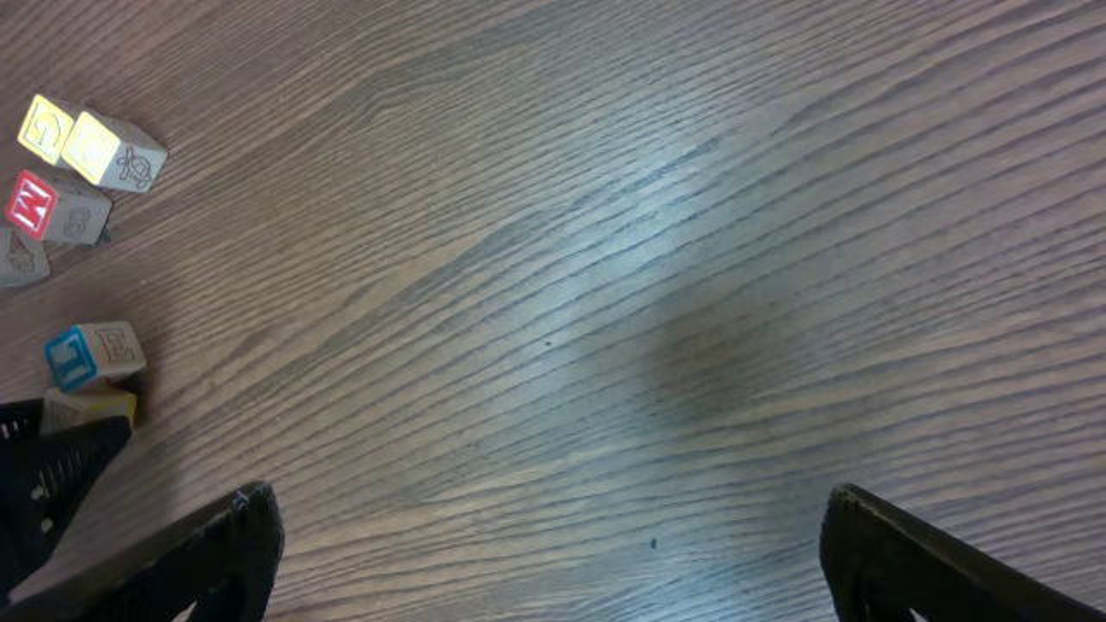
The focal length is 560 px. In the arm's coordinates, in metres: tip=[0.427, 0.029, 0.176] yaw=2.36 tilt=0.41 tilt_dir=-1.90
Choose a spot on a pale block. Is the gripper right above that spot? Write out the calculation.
Pale block: pixel (59, 208)
Going straight down, the gripper lands at: (620, 359)
Offset right in the image ≈ -0.312 m
Offset up in the image ≈ 0.078 m
Image right, in the arm's axes = (cos(yaw), sin(yaw)) = (cos(2.36), sin(2.36)) = (-0.710, 0.704)
Image up, in the arm's axes = (-sin(yaw), cos(yaw)) = (-0.704, -0.710)
Move = offset right × image right + offset up × image up = -0.312 × (-0.710, 0.704) + 0.078 × (-0.704, -0.710) = (0.167, -0.275) m
New position = tip + move = (0.427, 0.029) + (0.167, -0.275) = (0.594, -0.246) m
Length of the move = √(0.167² + (-0.275)²) = 0.322 m
Lined up (within 0.02 m)? 0.322 ≥ 0.02, so no
